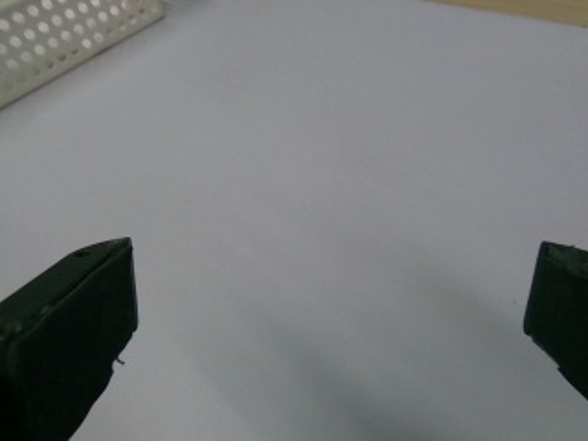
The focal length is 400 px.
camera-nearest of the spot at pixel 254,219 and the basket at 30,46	the spot at pixel 254,219
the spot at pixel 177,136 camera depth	11.8 inches
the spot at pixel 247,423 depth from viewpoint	6.5 inches
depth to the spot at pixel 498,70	11.0 inches
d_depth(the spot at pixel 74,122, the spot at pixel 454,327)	6.5 inches
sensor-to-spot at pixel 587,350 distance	2.8 inches
